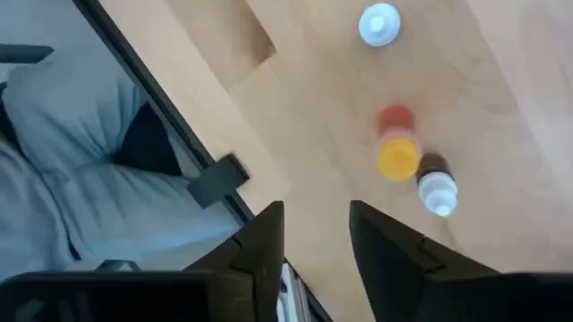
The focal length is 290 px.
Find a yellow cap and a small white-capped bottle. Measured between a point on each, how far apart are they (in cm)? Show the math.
Yellow cap: pixel (398, 160), depth ≈ 12.2 cm
Small white-capped bottle: pixel (379, 25), depth ≈ 12.2 cm
Gap across the image ≈ 5.8 cm
Depth gap = 12.2 − 12.2 = 0.0 cm
Straight-line distance = √(gap across the image² + depth gap²) = √(5.8² + 0.0²) = 5.8 cm
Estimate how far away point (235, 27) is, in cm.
18.3
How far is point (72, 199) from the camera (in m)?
0.581
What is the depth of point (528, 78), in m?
0.146
